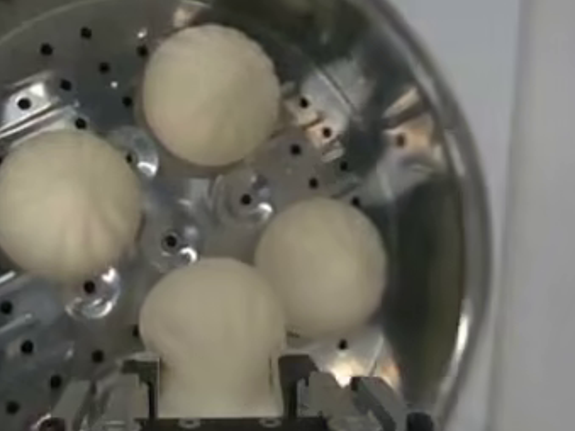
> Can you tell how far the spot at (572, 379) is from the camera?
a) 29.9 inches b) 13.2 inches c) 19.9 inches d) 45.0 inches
c) 19.9 inches
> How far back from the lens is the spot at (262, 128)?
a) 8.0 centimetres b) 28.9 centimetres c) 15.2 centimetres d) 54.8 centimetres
b) 28.9 centimetres
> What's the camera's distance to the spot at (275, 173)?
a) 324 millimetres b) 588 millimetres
a) 324 millimetres
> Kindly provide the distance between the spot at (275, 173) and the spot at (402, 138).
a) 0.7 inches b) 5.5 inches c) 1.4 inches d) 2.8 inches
d) 2.8 inches
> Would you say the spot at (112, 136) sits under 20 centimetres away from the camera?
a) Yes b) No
b) No
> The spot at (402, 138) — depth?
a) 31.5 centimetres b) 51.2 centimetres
a) 31.5 centimetres
